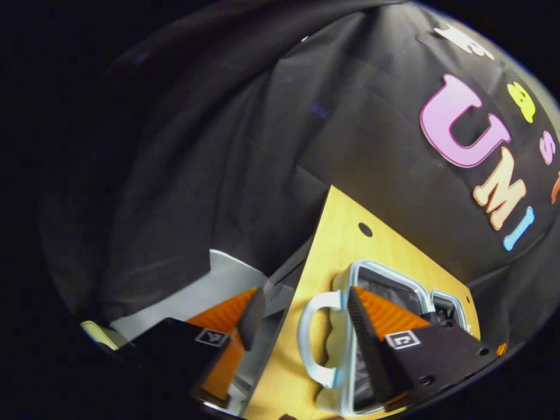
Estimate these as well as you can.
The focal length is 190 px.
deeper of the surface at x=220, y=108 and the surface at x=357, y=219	the surface at x=357, y=219
